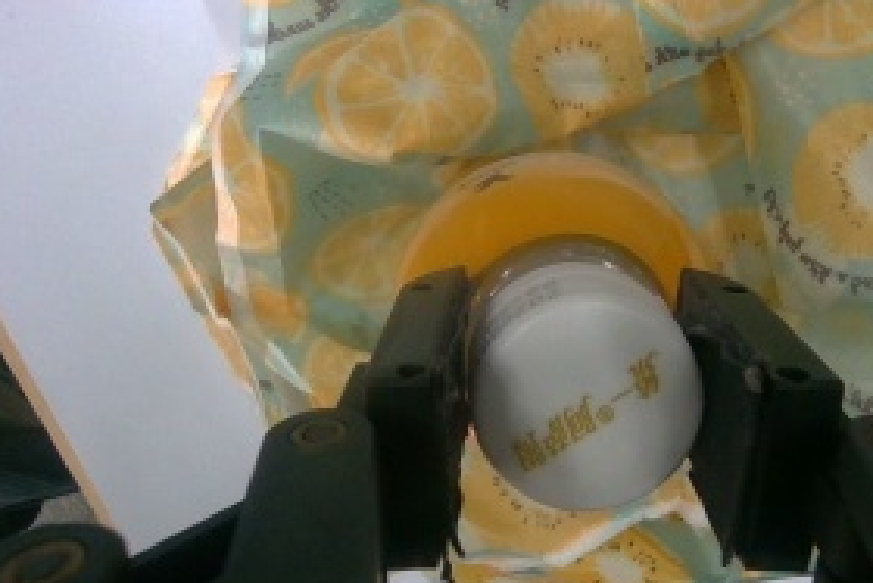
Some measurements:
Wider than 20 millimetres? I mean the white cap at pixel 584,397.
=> Yes.
